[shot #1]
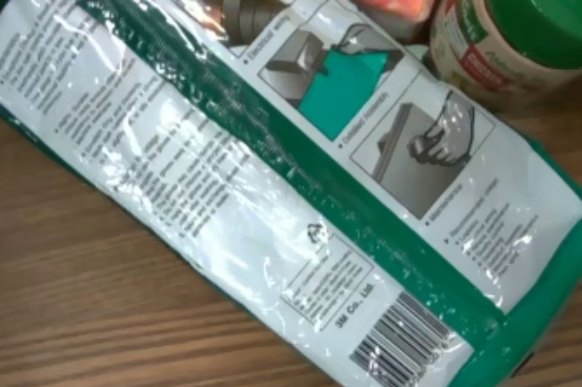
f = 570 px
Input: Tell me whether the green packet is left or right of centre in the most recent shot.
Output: left
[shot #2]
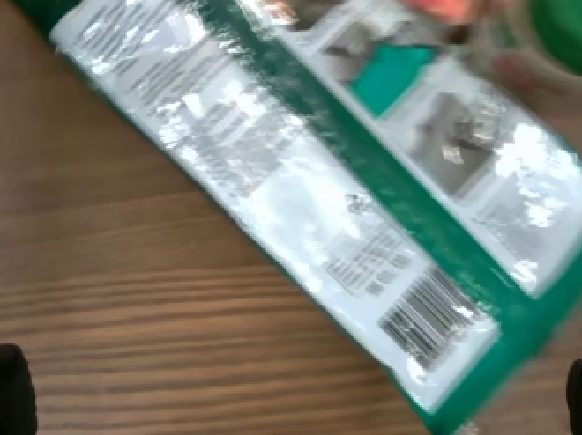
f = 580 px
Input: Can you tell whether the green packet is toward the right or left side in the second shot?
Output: right
